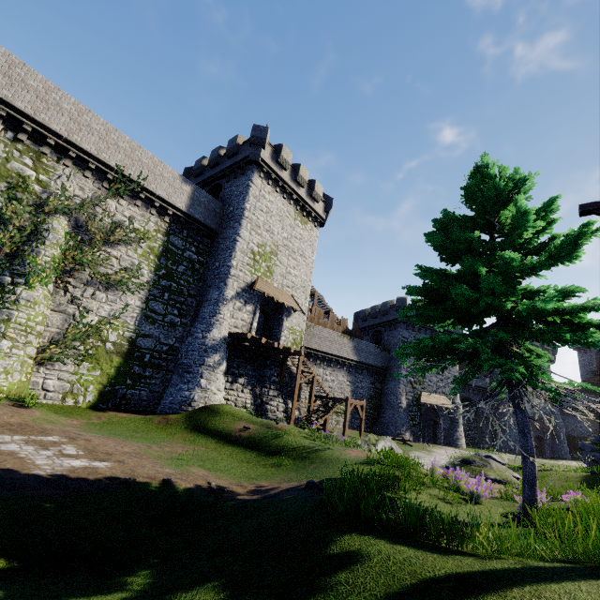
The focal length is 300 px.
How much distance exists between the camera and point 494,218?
29.2ft

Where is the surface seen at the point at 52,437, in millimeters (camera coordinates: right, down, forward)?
(-8130, 4503, 9836)

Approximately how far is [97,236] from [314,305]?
71.7ft

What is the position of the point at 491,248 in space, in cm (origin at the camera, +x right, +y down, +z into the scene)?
(562, -150, 879)

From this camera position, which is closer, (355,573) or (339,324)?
(355,573)

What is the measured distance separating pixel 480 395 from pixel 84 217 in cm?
5191

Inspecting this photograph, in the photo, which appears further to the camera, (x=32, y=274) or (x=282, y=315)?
(x=282, y=315)

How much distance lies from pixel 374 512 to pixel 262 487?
4.78 metres

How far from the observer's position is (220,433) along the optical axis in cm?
1520

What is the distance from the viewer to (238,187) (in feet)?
80.9

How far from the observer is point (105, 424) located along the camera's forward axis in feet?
49.4

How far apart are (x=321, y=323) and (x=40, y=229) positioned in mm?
24614

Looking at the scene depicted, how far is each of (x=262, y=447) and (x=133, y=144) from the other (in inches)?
783

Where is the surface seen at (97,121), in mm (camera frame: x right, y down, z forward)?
(-12038, -10641, 17875)

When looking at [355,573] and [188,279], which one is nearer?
[355,573]

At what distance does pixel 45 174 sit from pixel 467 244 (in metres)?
20.6

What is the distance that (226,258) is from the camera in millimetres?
22203

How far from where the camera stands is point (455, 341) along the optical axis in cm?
795

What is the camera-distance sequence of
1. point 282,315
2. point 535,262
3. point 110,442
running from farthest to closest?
point 282,315 > point 110,442 > point 535,262

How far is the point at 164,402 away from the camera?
1842cm

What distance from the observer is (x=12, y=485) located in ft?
19.0

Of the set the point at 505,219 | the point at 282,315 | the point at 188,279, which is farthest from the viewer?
the point at 282,315

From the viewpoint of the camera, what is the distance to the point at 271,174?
84.1 feet
